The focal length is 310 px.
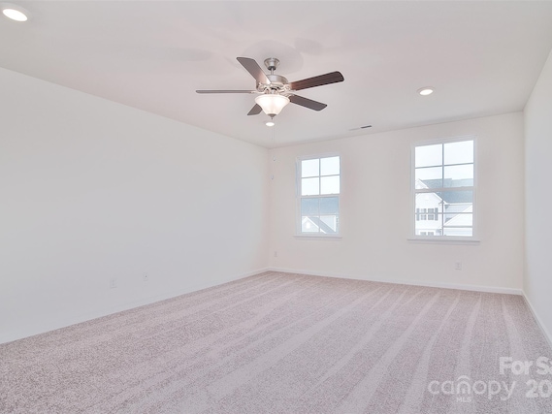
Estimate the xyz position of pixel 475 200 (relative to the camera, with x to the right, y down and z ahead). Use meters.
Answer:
(2.93, -0.10, 4.34)

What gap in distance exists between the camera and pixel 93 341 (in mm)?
2889

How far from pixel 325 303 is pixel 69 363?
2.69 meters

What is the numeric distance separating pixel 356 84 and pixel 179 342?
122 inches

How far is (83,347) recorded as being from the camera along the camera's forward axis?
9.08 ft

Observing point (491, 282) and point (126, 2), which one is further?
point (491, 282)

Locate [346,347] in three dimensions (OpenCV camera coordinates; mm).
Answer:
(616, 1219, 2620)

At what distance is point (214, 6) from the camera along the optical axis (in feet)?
6.74

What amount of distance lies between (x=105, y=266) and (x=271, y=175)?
357 centimetres

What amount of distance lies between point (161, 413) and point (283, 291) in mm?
2897

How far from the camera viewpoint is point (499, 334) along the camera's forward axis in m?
2.81

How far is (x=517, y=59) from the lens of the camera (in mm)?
2636

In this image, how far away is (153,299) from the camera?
13.8ft

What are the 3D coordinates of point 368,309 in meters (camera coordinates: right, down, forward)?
(1.11, 1.24, 3.63)

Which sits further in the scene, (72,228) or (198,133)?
(198,133)

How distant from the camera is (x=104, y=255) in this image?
372cm

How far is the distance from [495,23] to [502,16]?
82 millimetres

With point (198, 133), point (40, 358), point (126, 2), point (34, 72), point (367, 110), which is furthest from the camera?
point (198, 133)

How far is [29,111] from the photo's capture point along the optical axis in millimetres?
3154

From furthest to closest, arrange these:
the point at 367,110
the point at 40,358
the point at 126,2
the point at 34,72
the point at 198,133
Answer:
the point at 198,133 → the point at 367,110 → the point at 34,72 → the point at 40,358 → the point at 126,2

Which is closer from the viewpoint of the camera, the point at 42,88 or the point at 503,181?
the point at 42,88

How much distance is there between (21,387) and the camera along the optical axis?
2.14 metres

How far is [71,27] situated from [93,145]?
1.55m
